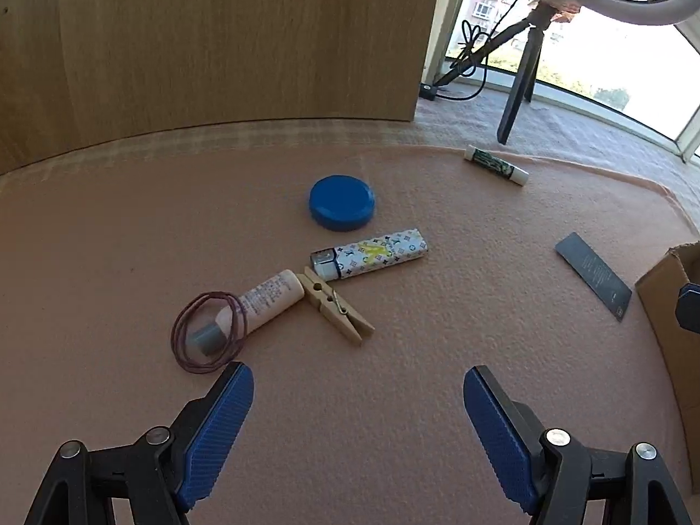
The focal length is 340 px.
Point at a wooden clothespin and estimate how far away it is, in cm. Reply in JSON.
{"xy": [322, 295], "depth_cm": 20.4}
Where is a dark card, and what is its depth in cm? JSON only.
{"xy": [614, 293], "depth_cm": 25.9}
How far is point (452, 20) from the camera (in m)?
0.33
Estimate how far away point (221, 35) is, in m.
0.23
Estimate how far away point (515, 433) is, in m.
0.07
